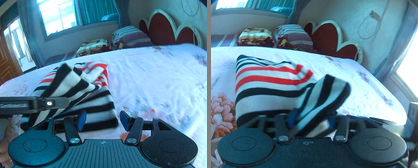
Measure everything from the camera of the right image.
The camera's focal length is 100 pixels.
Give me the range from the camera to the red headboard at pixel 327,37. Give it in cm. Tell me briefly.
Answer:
About 139.7 centimeters from the camera.
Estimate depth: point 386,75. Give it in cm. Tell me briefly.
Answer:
80.1 centimeters from the camera.
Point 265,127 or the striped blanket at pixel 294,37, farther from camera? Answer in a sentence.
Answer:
That would be the striped blanket at pixel 294,37.
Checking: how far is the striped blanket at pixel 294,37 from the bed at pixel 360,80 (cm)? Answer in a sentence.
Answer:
I'd say 107.5 centimeters.
